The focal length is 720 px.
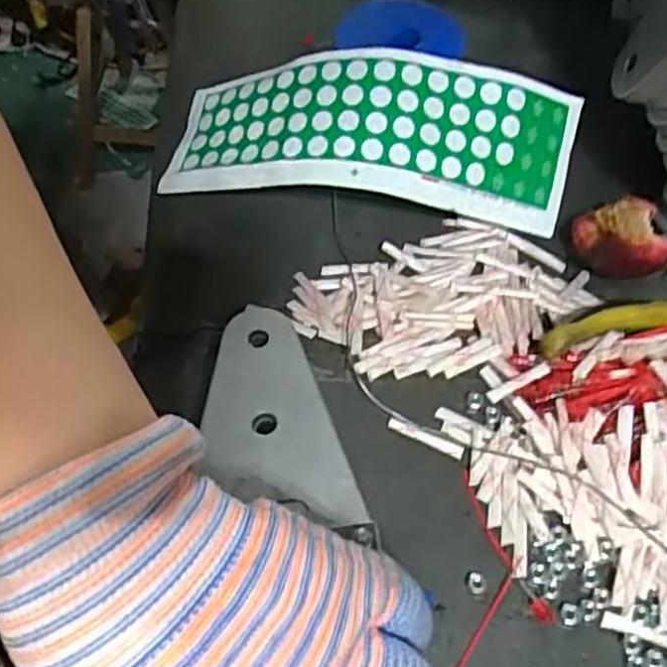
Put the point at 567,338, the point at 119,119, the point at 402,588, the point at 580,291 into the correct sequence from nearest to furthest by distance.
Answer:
the point at 402,588, the point at 567,338, the point at 580,291, the point at 119,119

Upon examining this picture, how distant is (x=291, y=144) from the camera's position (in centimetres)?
34.8

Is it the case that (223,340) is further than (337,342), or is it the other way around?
(337,342)

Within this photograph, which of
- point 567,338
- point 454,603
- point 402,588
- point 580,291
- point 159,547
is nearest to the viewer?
point 159,547

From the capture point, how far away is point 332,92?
1.147 feet

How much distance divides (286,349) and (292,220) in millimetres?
125

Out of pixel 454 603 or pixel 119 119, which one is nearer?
pixel 454 603

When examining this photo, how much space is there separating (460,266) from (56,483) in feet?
0.782

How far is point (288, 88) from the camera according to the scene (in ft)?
1.180

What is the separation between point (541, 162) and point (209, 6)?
0.432 meters

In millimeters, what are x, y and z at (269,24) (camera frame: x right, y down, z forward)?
(-57, -275, 651)

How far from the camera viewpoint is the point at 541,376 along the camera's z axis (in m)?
0.318

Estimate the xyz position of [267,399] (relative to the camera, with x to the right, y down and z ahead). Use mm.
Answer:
(-25, 25, 270)

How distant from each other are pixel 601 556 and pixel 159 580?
0.182 meters

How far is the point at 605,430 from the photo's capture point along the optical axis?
0.970 feet

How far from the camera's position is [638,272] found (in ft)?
1.158

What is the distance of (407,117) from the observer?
0.344 meters

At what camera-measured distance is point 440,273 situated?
351mm

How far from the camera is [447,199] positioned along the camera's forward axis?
13.85 inches

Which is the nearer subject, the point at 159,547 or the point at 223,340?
the point at 159,547

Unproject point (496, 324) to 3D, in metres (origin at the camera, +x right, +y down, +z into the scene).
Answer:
(0.075, -0.004, 0.335)

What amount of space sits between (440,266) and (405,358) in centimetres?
5.8

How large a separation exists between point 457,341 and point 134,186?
4.174ft
